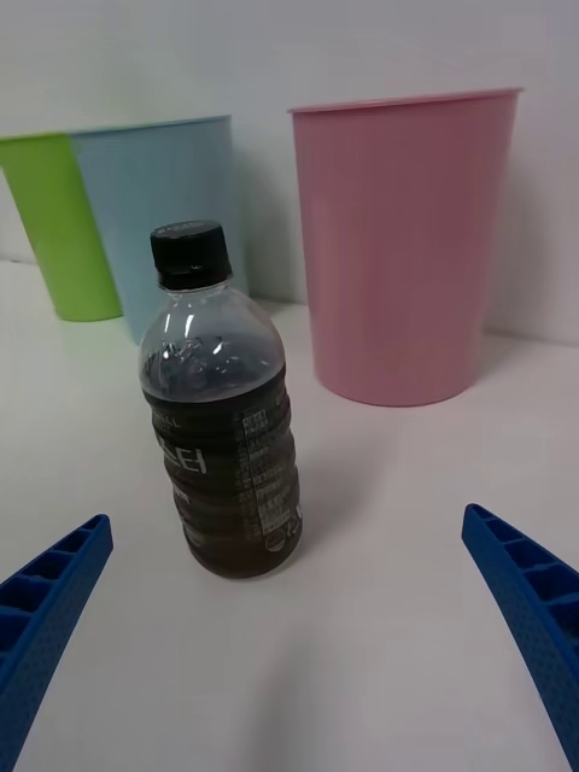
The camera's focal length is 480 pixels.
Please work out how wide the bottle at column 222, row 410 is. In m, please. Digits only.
0.062
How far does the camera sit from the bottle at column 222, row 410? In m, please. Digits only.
0.200
